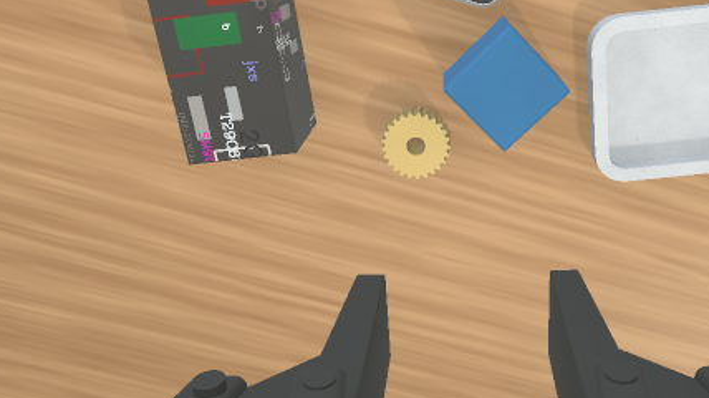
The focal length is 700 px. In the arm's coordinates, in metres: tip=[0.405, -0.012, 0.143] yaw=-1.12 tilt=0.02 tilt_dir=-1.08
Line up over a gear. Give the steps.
Gear: pixel (413, 155)
Spot straight below the gripper: (456, 99)
Gap right in the image ~ -0.022 m
Gap up in the image ~ -0.032 m
Image right, in the arm's axes = (cos(yaw), sin(yaw)) = (cos(-1.12), sin(-1.12)) = (0.436, -0.900)
Image up, in the arm's axes = (-sin(yaw), cos(yaw)) = (0.900, 0.436)
Move = gap right * image right + gap up * image up = -0.022 * (0.436, -0.900) + (-0.032) * (0.900, 0.436) = (-0.038, 0.006) m
New position = tip + move = (0.405, -0.012) + (-0.038, 0.006) = (0.367, -0.006) m
Distance to move = sqrt((-0.038)**2 + 0.006**2) = 0.038 m
Lined up before moving (within 0.02 m)? 0.038 >= 0.02, so no
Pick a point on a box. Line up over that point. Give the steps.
Box: pixel (231, 50)
Spot straight below the gripper: (456, 99)
Gap right in the image ~ -0.091 m
Gap up in the image ~ 0.025 m
Image right, in the arm's axes = (cos(yaw), sin(yaw)) = (cos(-1.12), sin(-1.12)) = (0.436, -0.900)
Image up, in the arm's axes = (-sin(yaw), cos(yaw)) = (0.900, 0.436)
Move = gap right * image right + gap up * image up = -0.091 * (0.436, -0.900) + 0.025 * (0.900, 0.436) = (-0.017, 0.093) m
New position = tip + move = (0.405, -0.012) + (-0.017, 0.093) = (0.388, 0.081) m
Distance to move = sqrt((-0.017)**2 + 0.093**2) = 0.095 m
Lined up before moving (within 0.02 m)? 0.095 >= 0.02, so no
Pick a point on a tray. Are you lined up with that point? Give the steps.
Tray: pixel (703, 88)
Spot straight below the gripper: (456, 99)
Gap right in the image ~ 0.119 m
Gap up in the image ~ -0.006 m
Image right, in the arm's axes = (cos(yaw), sin(yaw)) = (cos(-1.12), sin(-1.12)) = (0.436, -0.900)
Image up, in the arm's axes = (-sin(yaw), cos(yaw)) = (0.900, 0.436)
Move = gap right * image right + gap up * image up = 0.119 * (0.436, -0.900) + (-0.006) * (0.900, 0.436) = (0.046, -0.110) m
New position = tip + move = (0.405, -0.012) + (0.046, -0.110) = (0.451, -0.122) m
Distance to move = sqrt(0.046**2 + (-0.110)**2) = 0.119 m
Lined up (within 0.02 m)? 0.119 >= 0.02, so no
